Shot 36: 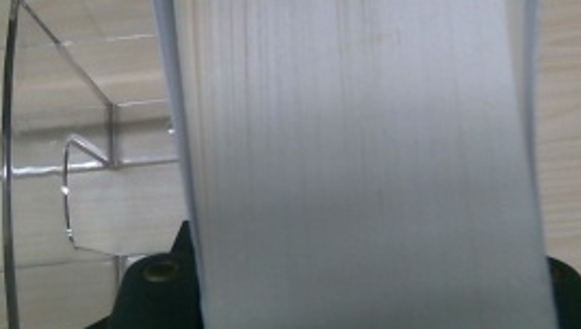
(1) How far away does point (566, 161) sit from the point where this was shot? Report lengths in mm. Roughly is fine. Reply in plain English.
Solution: About 314 millimeters.
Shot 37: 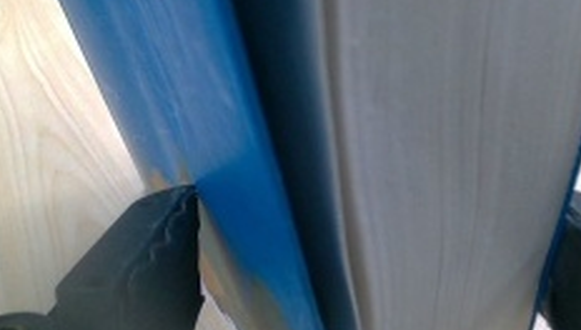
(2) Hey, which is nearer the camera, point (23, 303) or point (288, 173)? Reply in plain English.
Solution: Point (288, 173) is nearer.
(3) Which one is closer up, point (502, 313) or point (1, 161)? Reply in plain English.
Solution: Closer: point (502, 313)
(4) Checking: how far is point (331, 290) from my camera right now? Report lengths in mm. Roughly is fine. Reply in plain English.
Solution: About 66 millimeters.
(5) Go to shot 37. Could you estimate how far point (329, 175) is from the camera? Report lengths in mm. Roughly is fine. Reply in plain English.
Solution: 54 millimeters.
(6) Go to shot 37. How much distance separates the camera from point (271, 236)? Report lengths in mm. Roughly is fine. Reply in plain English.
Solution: It's roughly 69 millimeters from the lens.
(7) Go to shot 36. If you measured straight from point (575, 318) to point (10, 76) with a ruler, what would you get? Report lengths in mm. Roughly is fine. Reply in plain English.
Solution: Just about 184 millimeters.
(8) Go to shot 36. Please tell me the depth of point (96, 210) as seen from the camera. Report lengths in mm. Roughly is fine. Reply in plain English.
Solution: 285 millimeters, roughly.
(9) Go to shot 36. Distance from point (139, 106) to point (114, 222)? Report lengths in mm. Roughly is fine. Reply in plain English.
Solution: Approximately 75 millimeters.
